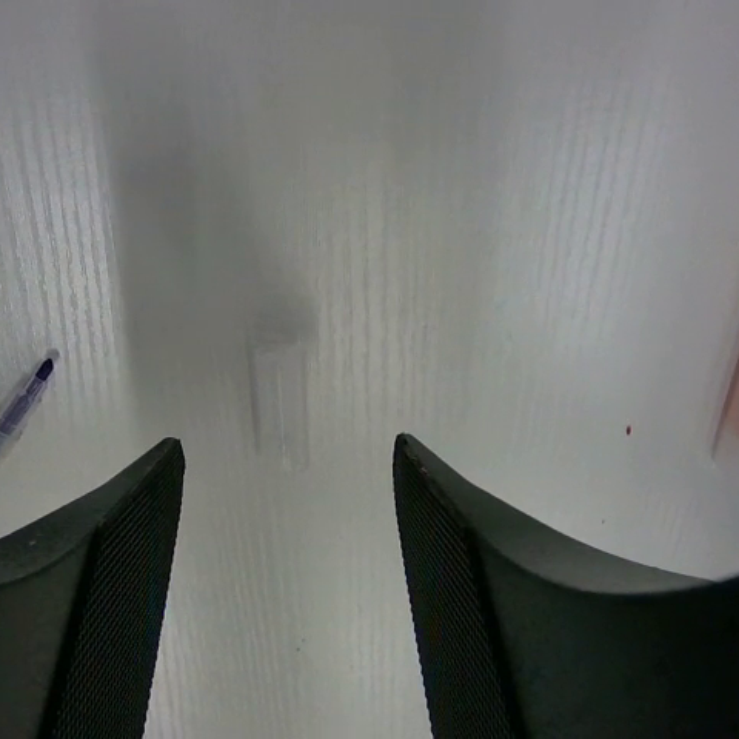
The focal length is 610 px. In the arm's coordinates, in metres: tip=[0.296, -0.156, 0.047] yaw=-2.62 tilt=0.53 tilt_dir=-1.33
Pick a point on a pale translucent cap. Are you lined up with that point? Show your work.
Pale translucent cap: pixel (282, 405)
Where the gripper would land: (264, 385)
Offset right in the image ~ 0.006 m
Offset up in the image ~ -0.008 m
Image right, in the arm's axes = (cos(yaw), sin(yaw)) = (cos(-2.62), sin(-2.62)) = (-0.867, -0.498)
Image up, in the arm's axes = (-sin(yaw), cos(yaw)) = (0.498, -0.867)
Move = offset right * image right + offset up * image up = 0.006 * (-0.867, -0.498) + (-0.008) * (0.498, -0.867) = (-0.009, 0.004) m
Target = tip + move = (0.296, -0.156) + (-0.009, 0.004) = (0.287, -0.152) m
Length of the move = sqrt((-0.009)**2 + 0.004**2) = 0.010 m
Lined up (within 0.02 m)? 0.010 < 0.02, so yes
